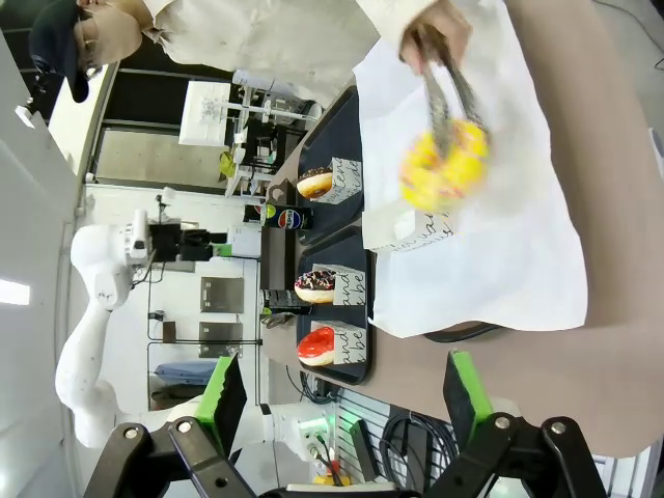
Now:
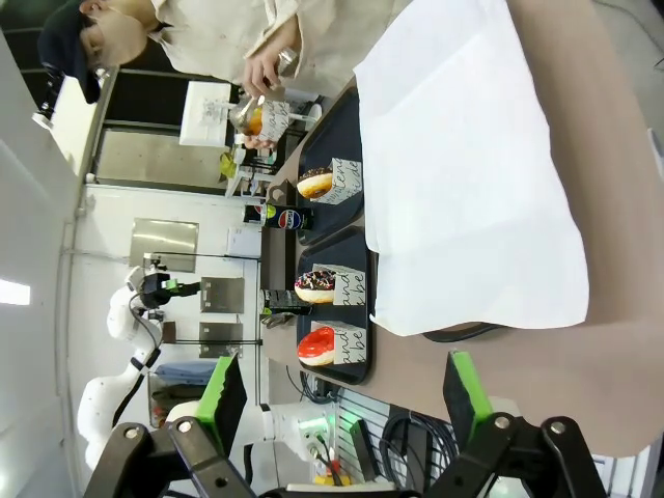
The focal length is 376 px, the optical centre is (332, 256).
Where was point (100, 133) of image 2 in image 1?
[99, 132]
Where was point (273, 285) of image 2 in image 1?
[273, 285]
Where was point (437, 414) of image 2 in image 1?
[437, 414]
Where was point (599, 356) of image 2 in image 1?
[599, 357]
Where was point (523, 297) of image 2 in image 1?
[523, 297]
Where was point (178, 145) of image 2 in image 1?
[178, 145]
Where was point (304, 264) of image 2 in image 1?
[304, 263]
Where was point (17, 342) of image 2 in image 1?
[16, 342]
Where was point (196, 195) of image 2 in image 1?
[196, 195]
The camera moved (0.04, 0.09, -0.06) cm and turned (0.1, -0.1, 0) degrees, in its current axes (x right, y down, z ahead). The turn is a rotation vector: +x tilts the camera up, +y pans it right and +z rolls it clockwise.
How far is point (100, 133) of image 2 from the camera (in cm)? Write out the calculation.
In image 1: (99, 132)
Lens distortion: too large to triangulate
Estimated depth ≈ 387.3 cm
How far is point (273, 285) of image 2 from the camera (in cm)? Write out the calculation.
In image 1: (273, 285)
Lens distortion: small
With the camera's turn undone = (273, 285) rotated by (-0.1, 0.1, 0) degrees = (274, 286)
Parallax in x = 274 − 273 = 1 px, too small to triangulate
Estimated depth ≈ 104.2 cm
